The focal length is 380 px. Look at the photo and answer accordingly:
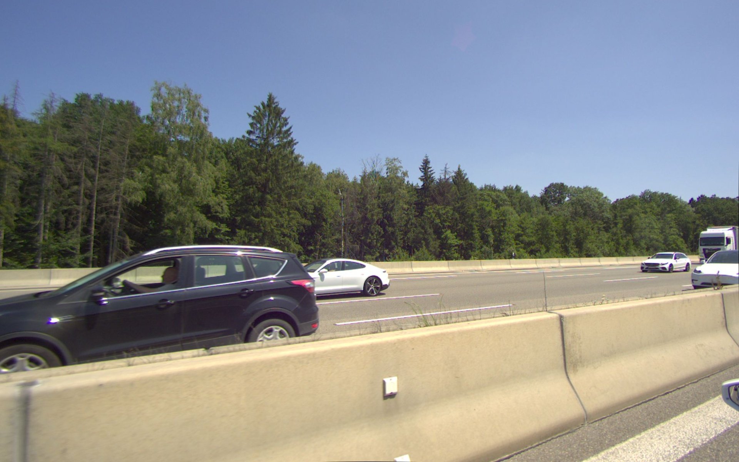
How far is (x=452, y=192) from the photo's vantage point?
223 ft

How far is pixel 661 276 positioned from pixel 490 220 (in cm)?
4931

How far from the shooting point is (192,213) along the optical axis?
39053mm

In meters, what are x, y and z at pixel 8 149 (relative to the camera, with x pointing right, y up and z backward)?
(-36.10, 8.06, -37.63)

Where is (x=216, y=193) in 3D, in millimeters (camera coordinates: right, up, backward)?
(-17760, 4406, -43228)

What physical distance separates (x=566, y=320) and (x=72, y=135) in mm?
54751

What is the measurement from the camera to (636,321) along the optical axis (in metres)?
3.92

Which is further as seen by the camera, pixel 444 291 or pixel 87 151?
pixel 87 151

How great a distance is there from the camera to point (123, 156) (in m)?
39.7

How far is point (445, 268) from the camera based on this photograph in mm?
28322

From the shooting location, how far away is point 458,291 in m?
14.0

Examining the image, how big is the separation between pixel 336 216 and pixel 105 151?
32.6 metres

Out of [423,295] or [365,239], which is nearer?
[423,295]

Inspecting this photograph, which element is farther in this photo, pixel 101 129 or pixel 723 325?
pixel 101 129

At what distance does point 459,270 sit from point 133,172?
38.6 m

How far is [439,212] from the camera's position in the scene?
2540 inches

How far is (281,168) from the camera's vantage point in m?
50.9

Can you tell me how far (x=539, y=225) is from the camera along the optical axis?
75100 millimetres

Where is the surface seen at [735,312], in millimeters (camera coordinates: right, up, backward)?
(5129, -1066, -5350)

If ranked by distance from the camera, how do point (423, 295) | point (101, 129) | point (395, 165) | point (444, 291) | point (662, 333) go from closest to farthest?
point (662, 333)
point (423, 295)
point (444, 291)
point (101, 129)
point (395, 165)

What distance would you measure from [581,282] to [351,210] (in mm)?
38923

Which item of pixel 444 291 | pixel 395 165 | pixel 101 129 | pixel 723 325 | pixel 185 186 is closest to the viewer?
pixel 723 325

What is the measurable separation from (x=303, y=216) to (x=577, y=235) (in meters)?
57.1
